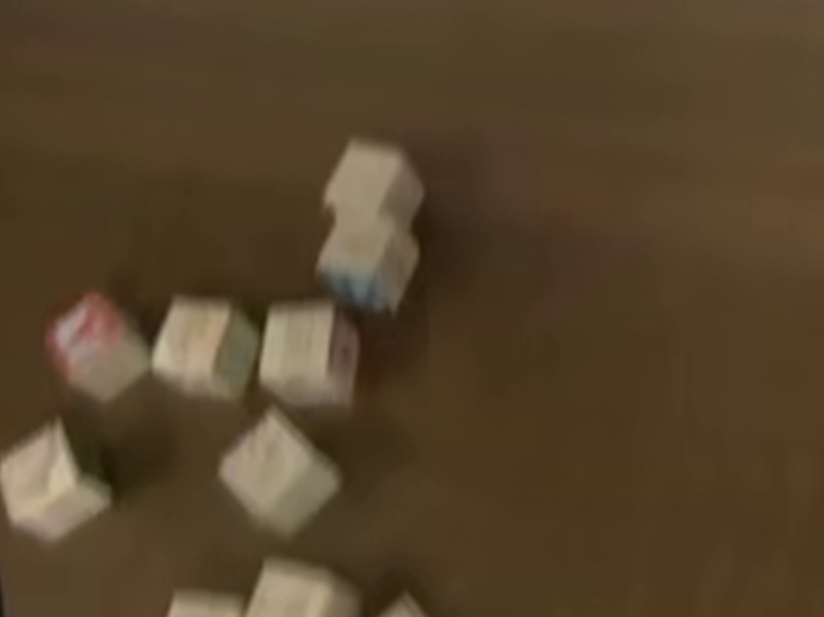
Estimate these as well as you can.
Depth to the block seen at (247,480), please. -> 43.8 cm
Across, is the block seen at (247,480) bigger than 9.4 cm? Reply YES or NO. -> NO
